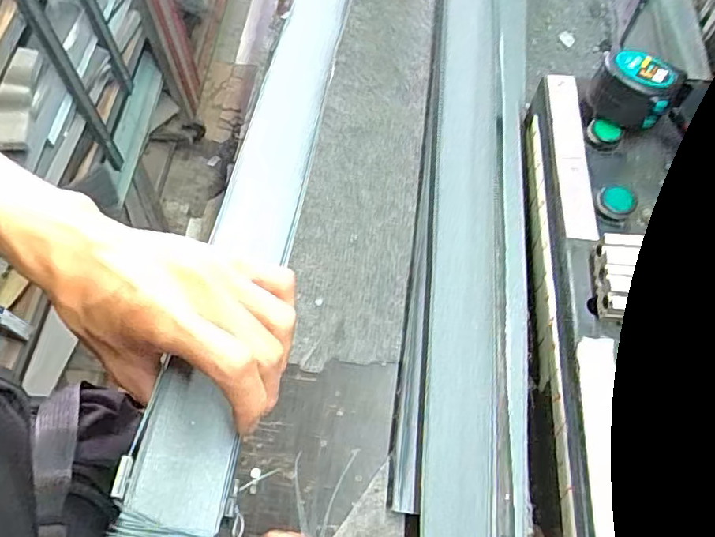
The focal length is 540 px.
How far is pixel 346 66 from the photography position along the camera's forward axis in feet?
2.015

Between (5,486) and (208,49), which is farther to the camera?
(208,49)

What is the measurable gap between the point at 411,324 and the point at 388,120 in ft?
0.775

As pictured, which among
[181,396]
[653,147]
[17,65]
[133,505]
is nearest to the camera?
[133,505]

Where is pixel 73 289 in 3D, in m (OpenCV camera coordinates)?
(-0.142, 0.010, 0.273)

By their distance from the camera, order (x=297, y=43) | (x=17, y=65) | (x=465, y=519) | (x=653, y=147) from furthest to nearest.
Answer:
(x=17, y=65) > (x=297, y=43) > (x=653, y=147) > (x=465, y=519)

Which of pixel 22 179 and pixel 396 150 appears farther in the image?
pixel 396 150

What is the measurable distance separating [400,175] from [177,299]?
13.24 inches

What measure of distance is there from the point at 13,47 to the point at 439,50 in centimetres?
71.0

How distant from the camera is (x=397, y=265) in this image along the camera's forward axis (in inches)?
19.65

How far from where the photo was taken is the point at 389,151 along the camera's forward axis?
1.832ft

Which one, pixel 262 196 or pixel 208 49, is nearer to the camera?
pixel 262 196

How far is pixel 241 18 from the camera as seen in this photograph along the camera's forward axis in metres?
2.001

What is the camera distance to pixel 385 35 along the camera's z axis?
0.639m

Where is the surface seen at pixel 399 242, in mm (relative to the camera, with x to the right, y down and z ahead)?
(39, -24, 509)

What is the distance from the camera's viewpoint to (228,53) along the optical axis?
6.483 feet

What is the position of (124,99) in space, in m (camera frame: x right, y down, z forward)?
(-0.535, -0.387, 1.250)

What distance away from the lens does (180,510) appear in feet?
0.815

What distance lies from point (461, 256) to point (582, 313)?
0.107 metres

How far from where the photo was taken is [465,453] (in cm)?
36.7

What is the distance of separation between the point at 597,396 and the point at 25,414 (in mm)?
360

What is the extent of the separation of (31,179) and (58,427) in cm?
15.3

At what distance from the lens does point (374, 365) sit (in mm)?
460
